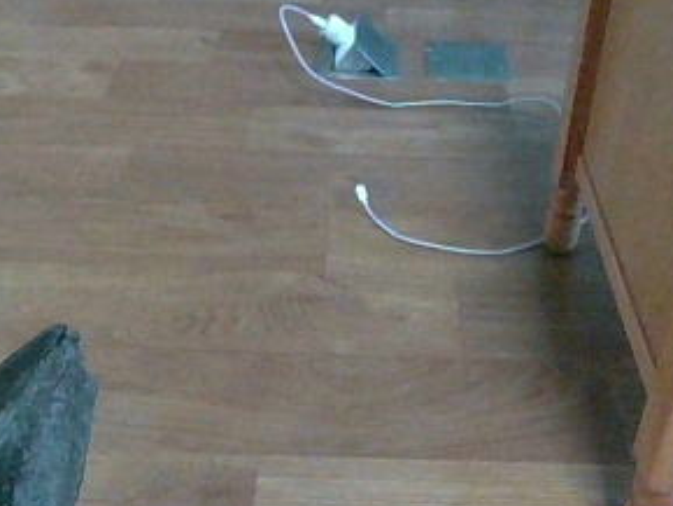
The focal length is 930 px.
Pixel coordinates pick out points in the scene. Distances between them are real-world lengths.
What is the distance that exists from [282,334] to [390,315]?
106 mm

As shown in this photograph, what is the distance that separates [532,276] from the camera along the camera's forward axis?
96.2cm

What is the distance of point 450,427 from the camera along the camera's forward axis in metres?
0.803

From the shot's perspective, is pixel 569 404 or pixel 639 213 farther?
pixel 569 404

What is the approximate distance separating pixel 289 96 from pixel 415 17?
0.351 m

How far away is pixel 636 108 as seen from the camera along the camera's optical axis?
0.698 m

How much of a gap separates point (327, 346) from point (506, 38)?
2.468 feet

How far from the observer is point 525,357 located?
870 millimetres

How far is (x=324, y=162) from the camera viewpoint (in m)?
1.135

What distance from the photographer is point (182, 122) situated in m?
1.207

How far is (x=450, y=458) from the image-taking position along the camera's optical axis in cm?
77.8

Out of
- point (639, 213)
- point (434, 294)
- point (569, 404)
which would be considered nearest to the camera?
point (639, 213)

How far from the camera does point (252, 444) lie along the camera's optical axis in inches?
31.11

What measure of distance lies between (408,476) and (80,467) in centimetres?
68.8

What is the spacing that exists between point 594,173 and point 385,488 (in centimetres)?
34.3

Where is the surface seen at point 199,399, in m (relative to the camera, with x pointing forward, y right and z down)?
(0.829, -0.119, 0.127)

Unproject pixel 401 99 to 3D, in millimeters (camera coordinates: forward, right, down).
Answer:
(1264, 90, -211)

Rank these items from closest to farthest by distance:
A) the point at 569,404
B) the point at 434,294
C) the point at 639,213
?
the point at 639,213, the point at 569,404, the point at 434,294

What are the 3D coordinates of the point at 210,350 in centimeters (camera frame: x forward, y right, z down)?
(87.9, -11.6, 9.0)

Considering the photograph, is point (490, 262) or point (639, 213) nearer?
point (639, 213)

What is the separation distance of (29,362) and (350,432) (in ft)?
2.376

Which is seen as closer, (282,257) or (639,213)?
(639,213)

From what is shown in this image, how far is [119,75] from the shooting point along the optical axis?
1307 millimetres
